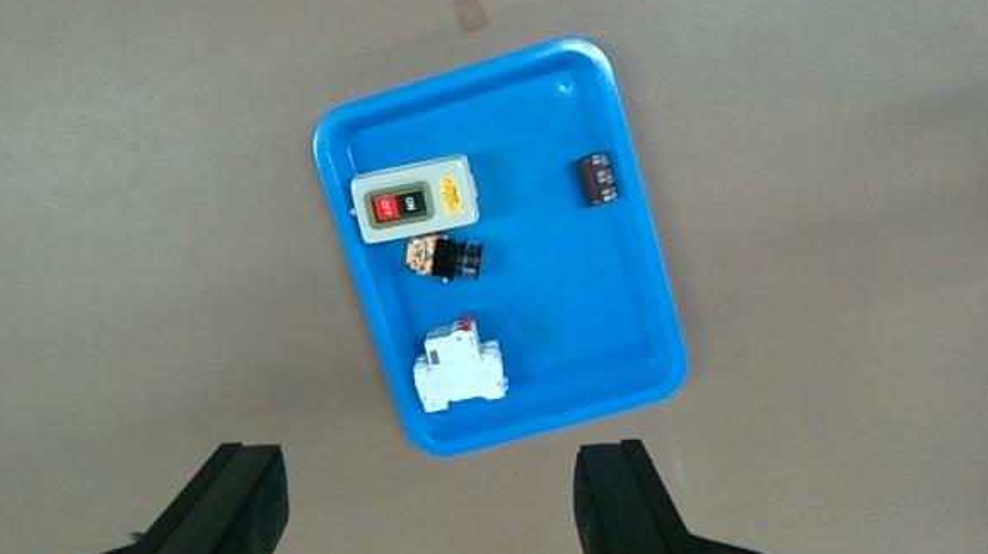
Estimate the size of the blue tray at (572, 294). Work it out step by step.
True span ≈ 33.3 cm
Edges: (451, 71), (553, 429)
Span in pixels = √((553 - 451)² + (429 - 71)²) = 372 px
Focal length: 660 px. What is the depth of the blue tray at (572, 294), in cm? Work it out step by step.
Depth = focal length · true span / span in pixels = 660 · 33.3 / 372 = 59.1 cm
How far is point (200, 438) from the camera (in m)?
0.650
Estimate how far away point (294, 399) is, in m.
0.640
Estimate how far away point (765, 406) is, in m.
0.624
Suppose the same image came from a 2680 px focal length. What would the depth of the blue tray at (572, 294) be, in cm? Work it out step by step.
Depth = focal length · true span / span in pixels = 2680 · 33.3 / 372 = 239.9 cm
